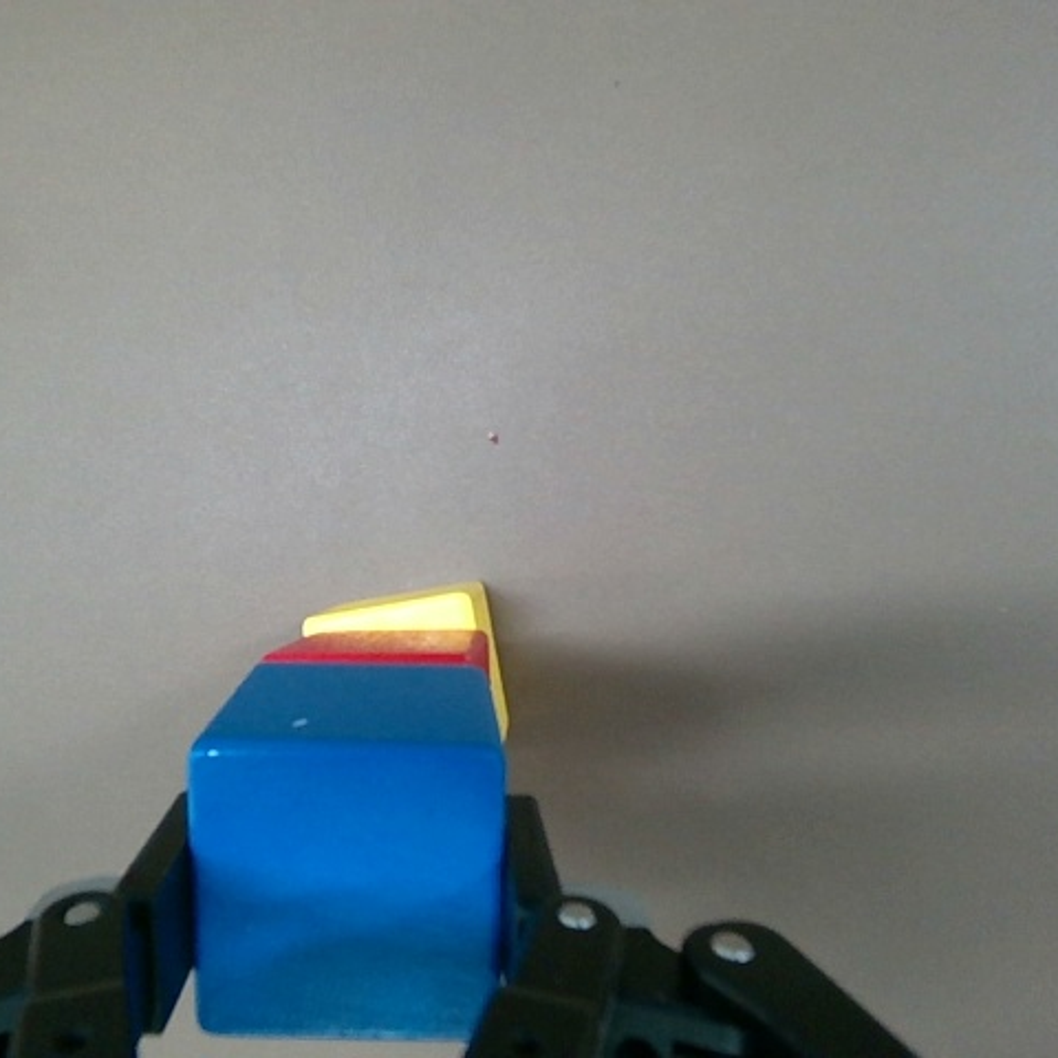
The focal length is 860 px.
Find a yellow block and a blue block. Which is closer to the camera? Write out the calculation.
Yellow block: pixel (448, 607), depth ~ 26.7 cm
Blue block: pixel (347, 783), depth ~ 13.0 cm
Comparison: 13.0 < 26.7
Closer: blue block
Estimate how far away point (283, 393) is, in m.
0.296
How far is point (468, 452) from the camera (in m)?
0.286
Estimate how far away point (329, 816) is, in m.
0.130
